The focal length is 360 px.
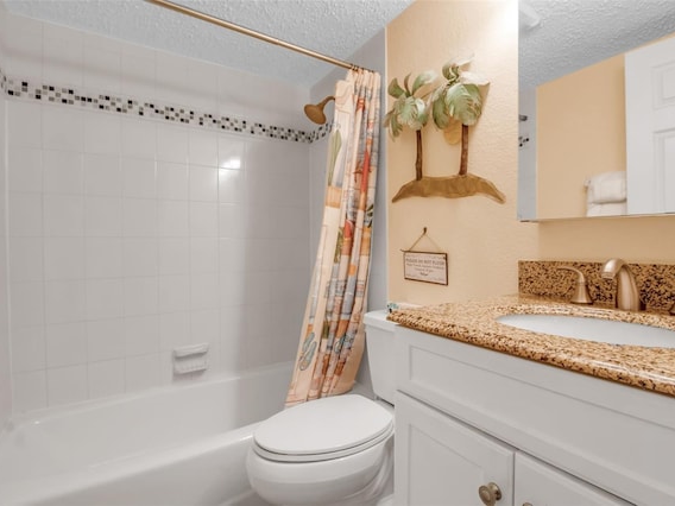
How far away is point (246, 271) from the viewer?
7.23ft

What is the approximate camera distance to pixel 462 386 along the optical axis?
27.8 inches

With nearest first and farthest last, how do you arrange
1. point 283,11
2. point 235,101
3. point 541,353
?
1. point 541,353
2. point 283,11
3. point 235,101

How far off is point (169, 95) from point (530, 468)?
2.21 m

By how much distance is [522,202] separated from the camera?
113 cm

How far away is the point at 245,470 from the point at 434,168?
1368 millimetres

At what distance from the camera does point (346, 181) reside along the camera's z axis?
1.66 meters

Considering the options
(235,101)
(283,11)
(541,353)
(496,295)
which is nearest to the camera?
(541,353)

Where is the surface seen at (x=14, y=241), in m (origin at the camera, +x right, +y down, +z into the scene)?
(-1.44, -0.05, 1.68)

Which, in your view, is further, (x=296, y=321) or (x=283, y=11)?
(x=296, y=321)

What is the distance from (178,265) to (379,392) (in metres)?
1.27

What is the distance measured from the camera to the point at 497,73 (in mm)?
1204

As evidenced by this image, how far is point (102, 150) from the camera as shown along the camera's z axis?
1.84 m

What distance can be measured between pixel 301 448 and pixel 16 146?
5.90ft

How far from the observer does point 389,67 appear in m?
1.73

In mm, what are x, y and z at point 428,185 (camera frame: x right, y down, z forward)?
(379, -278, 1474)

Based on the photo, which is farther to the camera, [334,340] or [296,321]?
[296,321]

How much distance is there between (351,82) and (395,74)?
213 mm

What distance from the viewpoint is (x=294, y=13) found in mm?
1617

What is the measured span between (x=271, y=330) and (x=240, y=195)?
85 cm

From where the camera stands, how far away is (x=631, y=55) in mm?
878

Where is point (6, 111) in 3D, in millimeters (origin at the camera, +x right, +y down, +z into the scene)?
(-1459, -628, 1663)

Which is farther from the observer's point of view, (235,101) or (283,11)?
(235,101)
